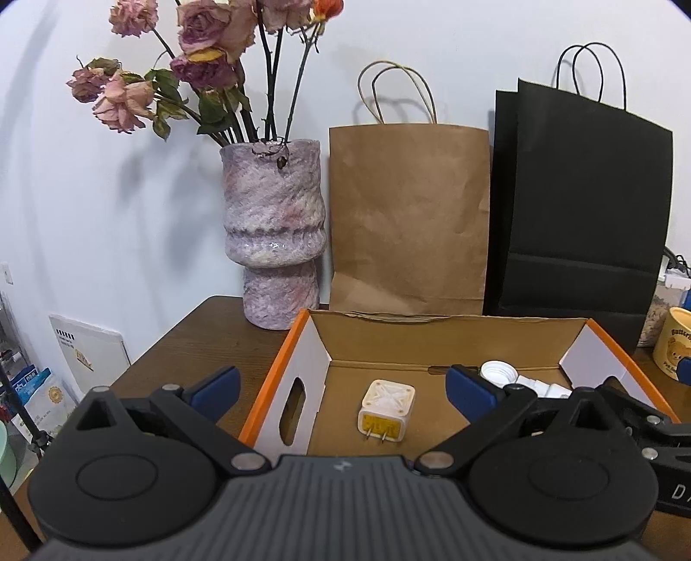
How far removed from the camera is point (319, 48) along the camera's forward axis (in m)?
0.376

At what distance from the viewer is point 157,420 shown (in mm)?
79

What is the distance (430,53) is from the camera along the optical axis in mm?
354

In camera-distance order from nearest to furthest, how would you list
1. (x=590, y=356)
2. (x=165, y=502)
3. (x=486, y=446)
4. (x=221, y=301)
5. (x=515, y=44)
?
(x=165, y=502) < (x=486, y=446) < (x=590, y=356) < (x=515, y=44) < (x=221, y=301)

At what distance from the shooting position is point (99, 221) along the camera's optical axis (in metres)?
0.569

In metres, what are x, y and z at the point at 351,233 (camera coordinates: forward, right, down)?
(0.428, 0.010, -0.074)

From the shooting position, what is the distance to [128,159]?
0.501 meters

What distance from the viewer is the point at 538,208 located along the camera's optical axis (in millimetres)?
310

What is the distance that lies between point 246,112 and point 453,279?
0.331m

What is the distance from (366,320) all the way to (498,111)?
12.49 inches

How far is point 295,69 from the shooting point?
0.395m

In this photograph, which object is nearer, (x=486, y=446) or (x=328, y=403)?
(x=486, y=446)

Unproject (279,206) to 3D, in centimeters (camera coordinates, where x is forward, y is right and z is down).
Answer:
(35.6, -7.4, -9.4)

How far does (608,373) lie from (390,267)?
30.1 cm

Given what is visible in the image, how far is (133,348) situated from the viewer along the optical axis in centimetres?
70.1

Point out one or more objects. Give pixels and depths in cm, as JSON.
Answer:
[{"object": "open orange-edged cardboard box", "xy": [277, 383], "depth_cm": 23.2}, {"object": "brown wooden tabletop", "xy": [181, 345], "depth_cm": 39.3}, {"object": "cream square plug adapter", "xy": [386, 412], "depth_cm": 24.8}]

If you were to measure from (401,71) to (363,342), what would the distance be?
370 mm

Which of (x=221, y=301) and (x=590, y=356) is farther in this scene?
(x=221, y=301)
